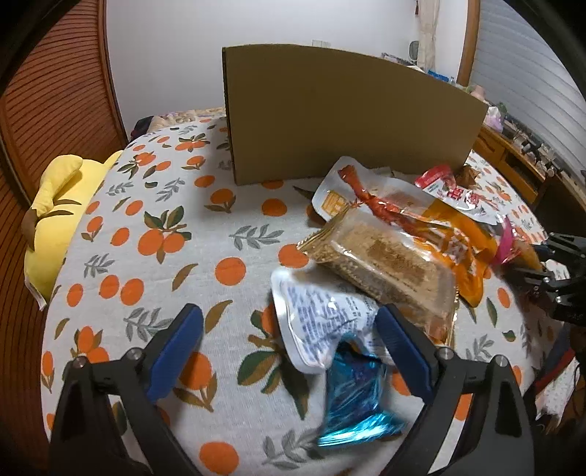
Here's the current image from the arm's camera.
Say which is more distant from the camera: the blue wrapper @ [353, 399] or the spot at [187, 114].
The spot at [187, 114]
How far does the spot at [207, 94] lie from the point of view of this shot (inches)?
62.5 inches
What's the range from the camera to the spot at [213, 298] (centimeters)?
12.8 centimeters
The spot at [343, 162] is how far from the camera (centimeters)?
18.2 centimeters
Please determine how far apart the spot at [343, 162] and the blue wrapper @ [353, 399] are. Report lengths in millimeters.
174 millimeters
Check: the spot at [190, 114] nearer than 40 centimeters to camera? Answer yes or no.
No
